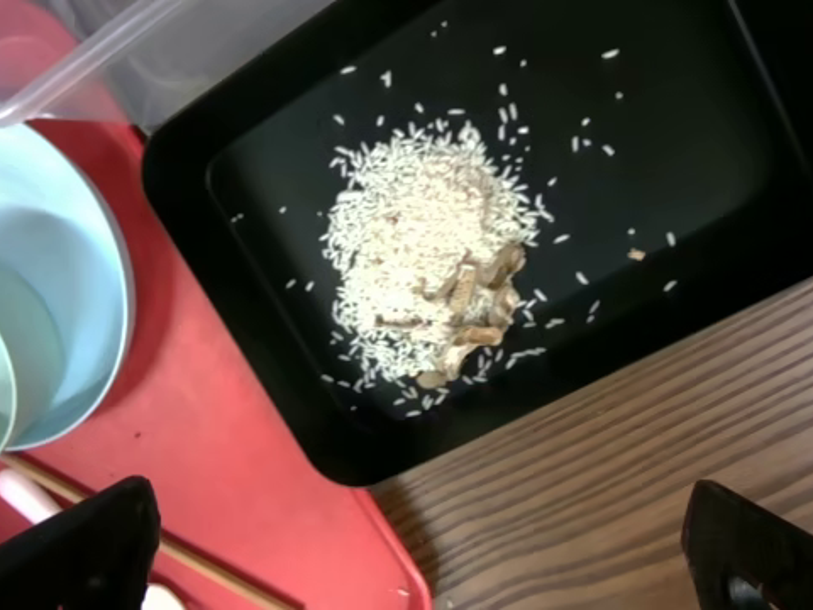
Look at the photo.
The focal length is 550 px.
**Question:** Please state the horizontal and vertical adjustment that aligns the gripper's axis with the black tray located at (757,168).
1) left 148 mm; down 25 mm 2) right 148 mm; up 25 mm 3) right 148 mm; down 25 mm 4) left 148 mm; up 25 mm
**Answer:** 2

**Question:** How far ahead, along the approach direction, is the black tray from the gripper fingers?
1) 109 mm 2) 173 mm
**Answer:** 2

